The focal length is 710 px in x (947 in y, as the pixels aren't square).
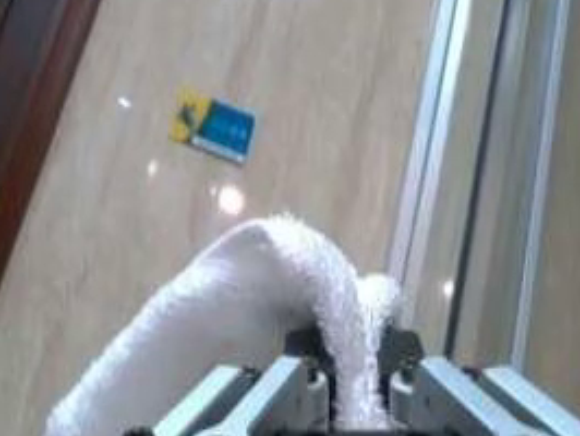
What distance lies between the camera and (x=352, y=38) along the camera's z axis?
42.26 inches

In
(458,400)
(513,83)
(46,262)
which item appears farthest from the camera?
(46,262)

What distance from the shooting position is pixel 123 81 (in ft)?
3.43

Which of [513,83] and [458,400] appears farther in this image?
[513,83]

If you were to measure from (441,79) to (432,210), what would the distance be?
0.16m

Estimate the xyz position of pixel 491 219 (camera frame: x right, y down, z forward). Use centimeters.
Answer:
(17.0, 0.0, 59.4)

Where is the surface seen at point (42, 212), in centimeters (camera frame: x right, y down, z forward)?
(-34.2, -0.8, 99.7)

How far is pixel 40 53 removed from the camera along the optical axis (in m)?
1.15

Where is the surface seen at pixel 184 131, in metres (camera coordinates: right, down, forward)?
(-0.153, -0.096, 1.030)

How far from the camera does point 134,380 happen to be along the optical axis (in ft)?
0.72

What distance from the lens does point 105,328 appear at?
38.05 inches

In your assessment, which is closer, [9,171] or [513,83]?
[513,83]

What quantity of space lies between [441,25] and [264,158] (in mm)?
310

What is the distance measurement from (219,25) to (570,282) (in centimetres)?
58.8

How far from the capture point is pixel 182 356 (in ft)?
0.71

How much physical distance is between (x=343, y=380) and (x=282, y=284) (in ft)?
0.09

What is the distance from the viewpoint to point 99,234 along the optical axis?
39.14 inches

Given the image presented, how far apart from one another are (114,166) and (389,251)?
399 mm

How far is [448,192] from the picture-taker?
3.152 ft

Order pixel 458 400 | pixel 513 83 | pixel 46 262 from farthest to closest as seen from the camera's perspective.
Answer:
pixel 46 262, pixel 513 83, pixel 458 400

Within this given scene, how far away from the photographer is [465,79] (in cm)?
100.7

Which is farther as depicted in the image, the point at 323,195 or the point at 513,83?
the point at 323,195

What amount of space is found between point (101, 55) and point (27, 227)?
0.706 ft
